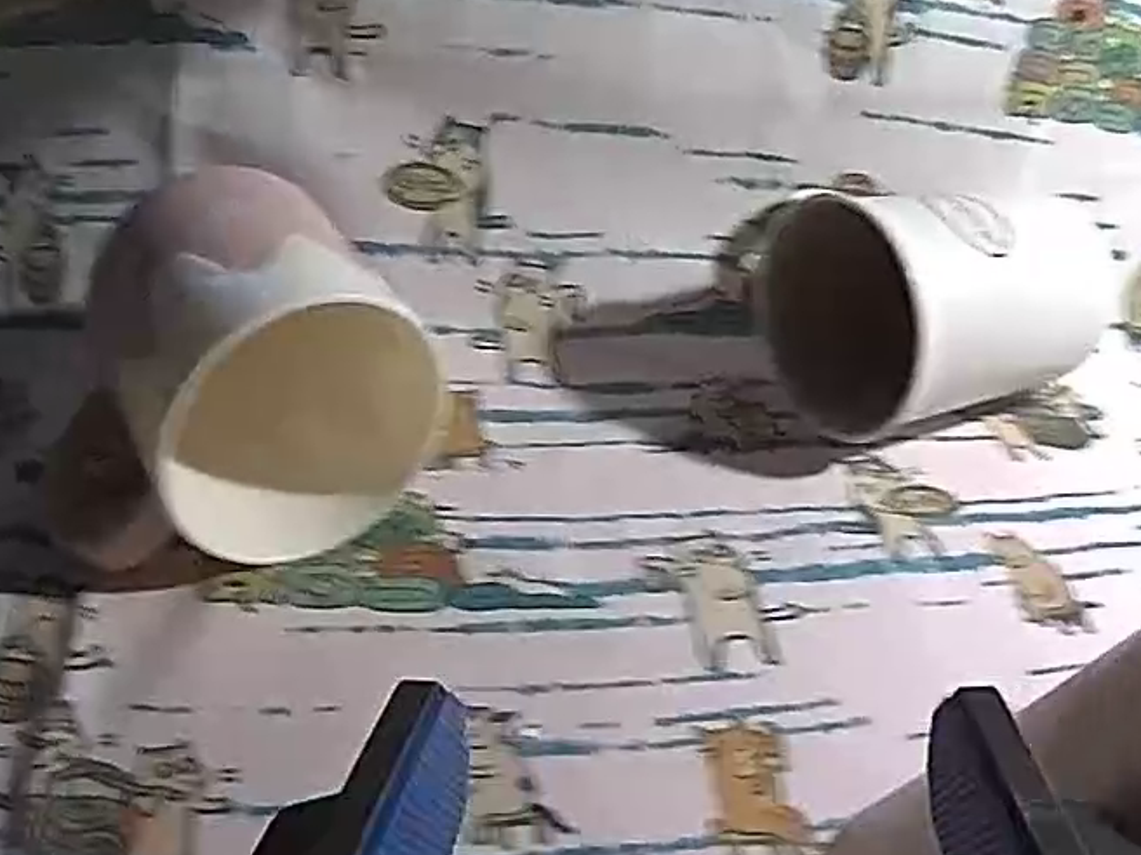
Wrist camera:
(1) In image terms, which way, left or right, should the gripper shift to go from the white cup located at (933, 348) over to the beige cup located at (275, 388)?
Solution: left
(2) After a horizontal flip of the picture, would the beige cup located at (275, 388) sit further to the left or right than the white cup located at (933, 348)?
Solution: right
